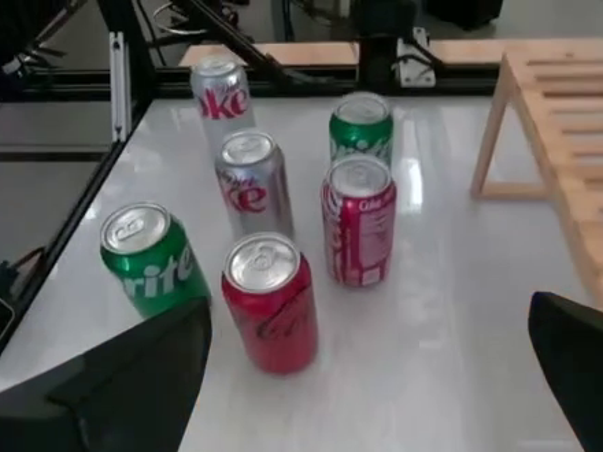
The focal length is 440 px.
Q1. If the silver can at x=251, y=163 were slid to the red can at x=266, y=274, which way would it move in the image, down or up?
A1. down

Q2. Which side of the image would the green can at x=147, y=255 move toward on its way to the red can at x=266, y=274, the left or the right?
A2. right

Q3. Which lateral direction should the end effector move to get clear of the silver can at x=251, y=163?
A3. right

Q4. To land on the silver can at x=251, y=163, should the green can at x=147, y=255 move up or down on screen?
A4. up

